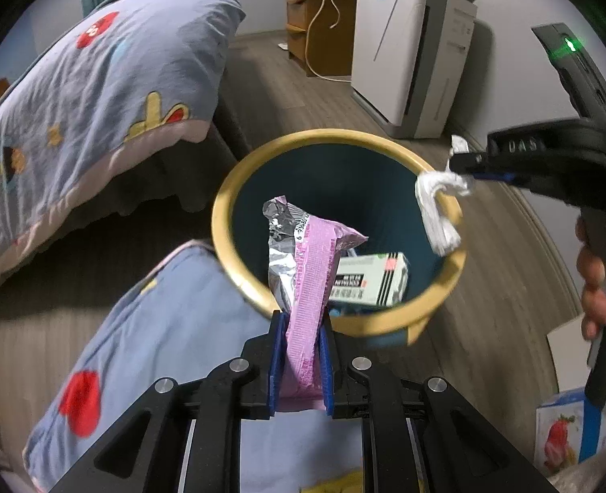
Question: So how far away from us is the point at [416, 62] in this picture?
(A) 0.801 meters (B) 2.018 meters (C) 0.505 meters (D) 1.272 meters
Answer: C

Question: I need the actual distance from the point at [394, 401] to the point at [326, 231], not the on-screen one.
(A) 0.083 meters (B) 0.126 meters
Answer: A

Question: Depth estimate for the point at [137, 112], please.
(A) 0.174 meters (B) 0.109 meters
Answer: A

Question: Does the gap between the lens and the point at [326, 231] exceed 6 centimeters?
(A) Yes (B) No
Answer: A

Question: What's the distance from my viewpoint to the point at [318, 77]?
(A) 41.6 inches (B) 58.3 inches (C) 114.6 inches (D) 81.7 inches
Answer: A

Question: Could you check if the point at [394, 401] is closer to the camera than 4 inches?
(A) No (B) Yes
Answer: B

